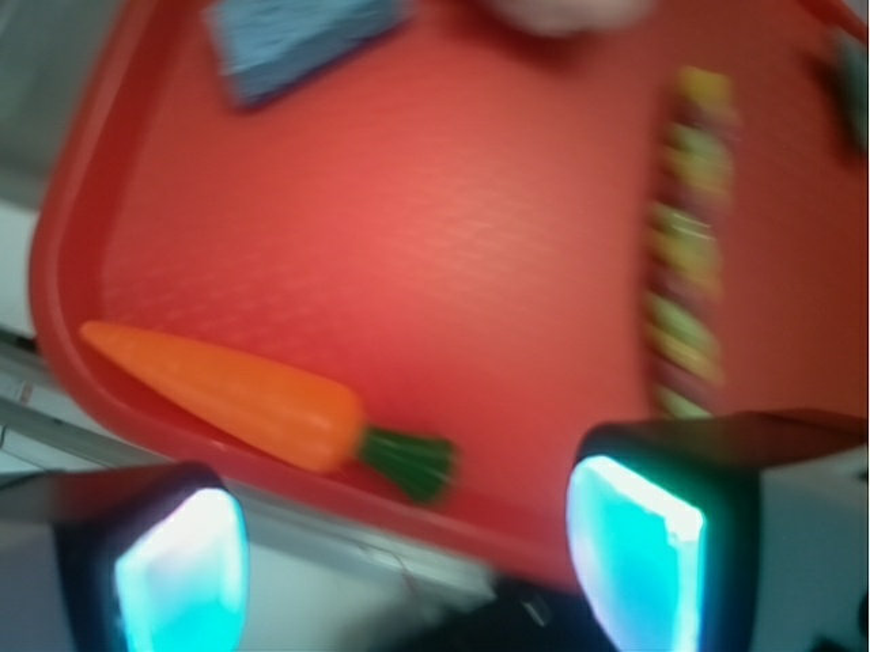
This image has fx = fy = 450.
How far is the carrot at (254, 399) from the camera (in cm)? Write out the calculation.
Actual span ≈ 12.1 cm
Edges: (81, 330), (448, 477)
Span in the image = √((448 - 81)² + (477 - 330)²) = 395 px
Distance = focal length × actual span / span in the image = 450 × 12.1 / 395 = 13.8 cm
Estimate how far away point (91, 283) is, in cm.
14.2
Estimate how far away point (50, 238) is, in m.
0.13
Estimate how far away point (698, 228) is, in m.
0.15
